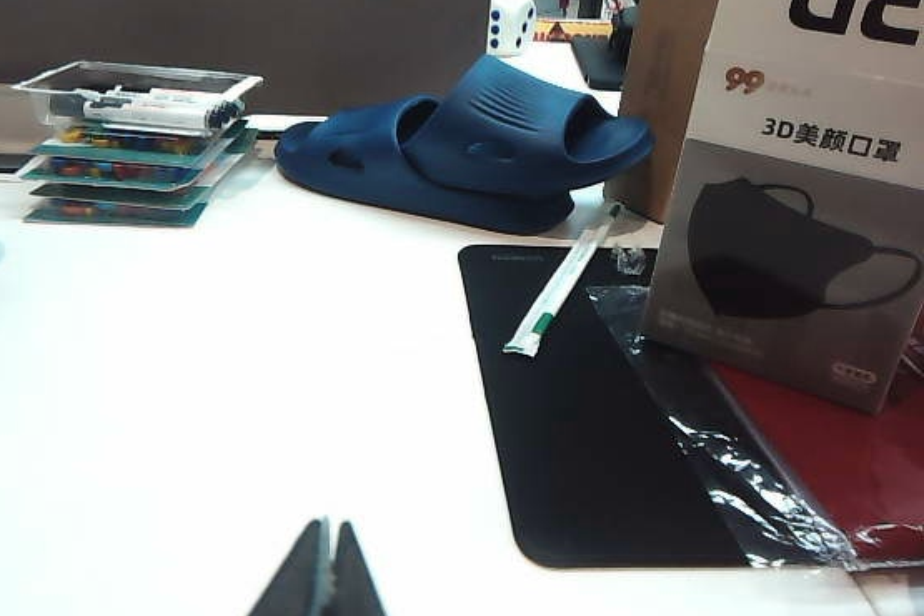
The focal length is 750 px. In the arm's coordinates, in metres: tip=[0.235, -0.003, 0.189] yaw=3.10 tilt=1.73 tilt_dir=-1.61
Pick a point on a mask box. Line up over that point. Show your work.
Mask box: pixel (801, 149)
Where the gripper would land: below the image
Offset right in the image ≈ 0.193 m
Offset up in the image ≈ 0.281 m
Image right, in the arm's axes = (cos(yaw), sin(yaw)) = (cos(3.10), sin(3.10)) = (-0.999, 0.042)
Image up, in the arm's axes = (-sin(yaw), cos(yaw)) = (-0.042, -0.999)
Move = offset right · image right + offset up · image up = 0.193 · (-0.999, 0.042) + 0.281 · (-0.042, -0.999) = (-0.205, -0.273) m
Target = tip + move = (0.235, -0.003) + (-0.205, -0.273) = (0.030, -0.276) m
Length of the move = √((-0.205)² + (-0.273)²) = 0.341 m
Lined up before the move (within 0.02 m)? 0.341 ≥ 0.02, so no
